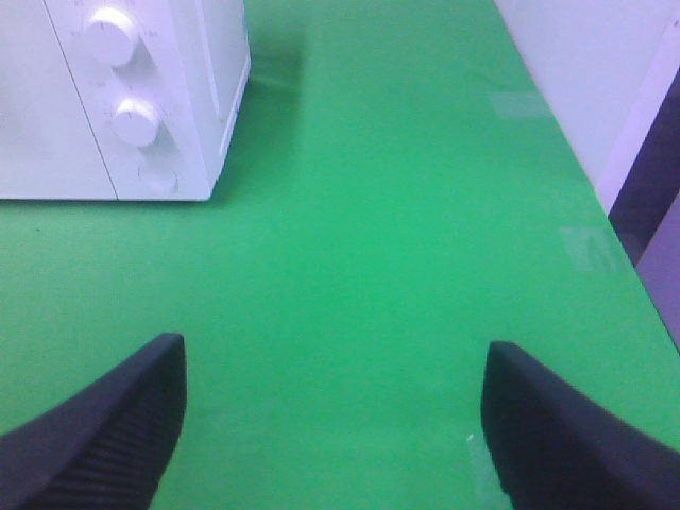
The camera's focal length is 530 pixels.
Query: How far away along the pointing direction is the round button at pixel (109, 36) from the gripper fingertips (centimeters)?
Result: Only counting the approach direction, the round button at pixel (109, 36) is forward of the fingertip plane by 32.0 centimeters.
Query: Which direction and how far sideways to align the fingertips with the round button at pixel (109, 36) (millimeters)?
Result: The lateral shift required before the jaws line up with the round button at pixel (109, 36) is 161 millimeters left.
